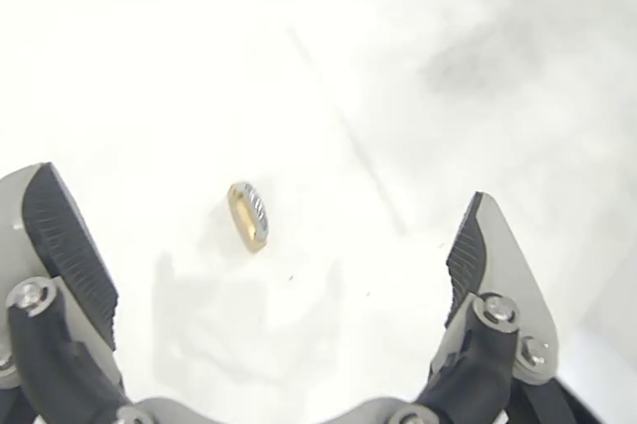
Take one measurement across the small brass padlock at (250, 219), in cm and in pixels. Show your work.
Physical span ~ 4.9 cm
Edges: (237, 182), (261, 249)
Span in the image = sqrt((261 - 237)**2 + (249 - 182)**2) = 71 px
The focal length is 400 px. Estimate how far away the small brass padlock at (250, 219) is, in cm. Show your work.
Depth = focal length * physical span / span in the image = 400 * 4.9 / 71 = 27.6 cm
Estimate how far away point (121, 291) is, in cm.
26.2
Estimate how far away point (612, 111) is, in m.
0.389
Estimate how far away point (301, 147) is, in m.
0.312
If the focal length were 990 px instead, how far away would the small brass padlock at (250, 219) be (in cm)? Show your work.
Depth = focal length * physical span / span in the image = 990 * 4.9 / 71 = 68.3 cm
